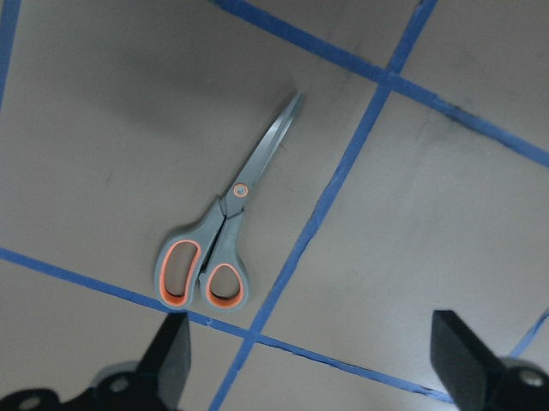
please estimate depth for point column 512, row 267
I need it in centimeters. 32.9 cm
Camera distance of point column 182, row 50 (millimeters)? 263 mm
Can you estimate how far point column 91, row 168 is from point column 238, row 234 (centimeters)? 11.8 cm
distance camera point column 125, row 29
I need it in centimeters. 25.7 cm
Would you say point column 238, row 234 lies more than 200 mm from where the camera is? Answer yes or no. Yes
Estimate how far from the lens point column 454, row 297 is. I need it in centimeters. 33.8 cm
